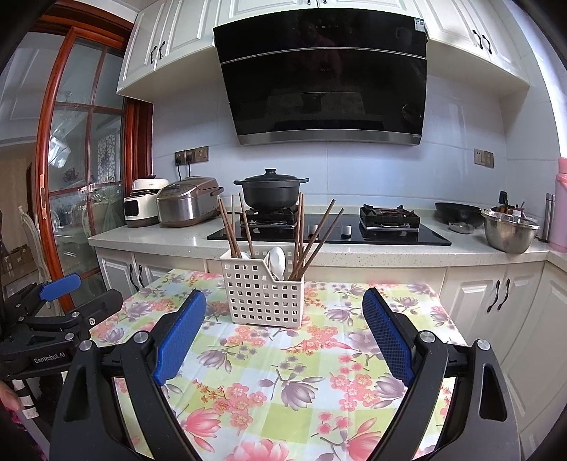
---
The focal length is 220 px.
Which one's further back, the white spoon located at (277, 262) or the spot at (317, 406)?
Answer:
white spoon located at (277, 262)
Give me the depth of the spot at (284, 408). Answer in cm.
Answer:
22.3
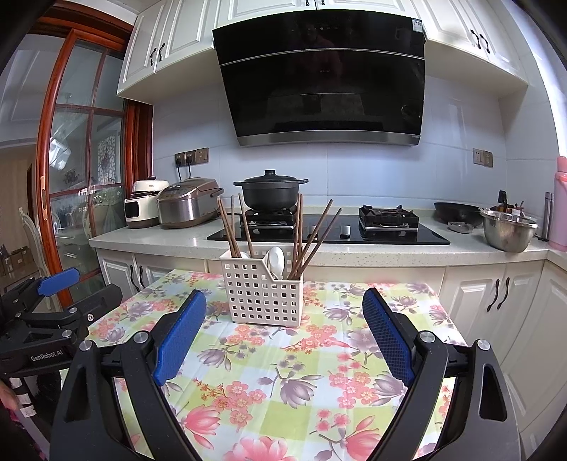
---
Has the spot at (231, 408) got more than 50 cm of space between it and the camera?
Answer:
No.
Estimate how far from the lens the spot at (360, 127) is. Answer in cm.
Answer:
86.6
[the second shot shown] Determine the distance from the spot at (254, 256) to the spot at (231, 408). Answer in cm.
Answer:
29.4
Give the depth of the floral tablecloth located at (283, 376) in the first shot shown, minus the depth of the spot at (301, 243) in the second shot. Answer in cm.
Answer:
-14.9
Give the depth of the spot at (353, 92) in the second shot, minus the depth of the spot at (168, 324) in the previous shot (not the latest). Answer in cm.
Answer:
67.3
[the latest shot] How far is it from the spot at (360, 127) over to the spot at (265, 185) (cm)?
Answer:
52.5
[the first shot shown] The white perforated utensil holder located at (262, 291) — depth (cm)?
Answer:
38.1
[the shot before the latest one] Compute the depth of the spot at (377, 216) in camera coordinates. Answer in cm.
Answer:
71.2
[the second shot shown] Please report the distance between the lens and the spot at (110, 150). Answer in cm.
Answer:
106.7
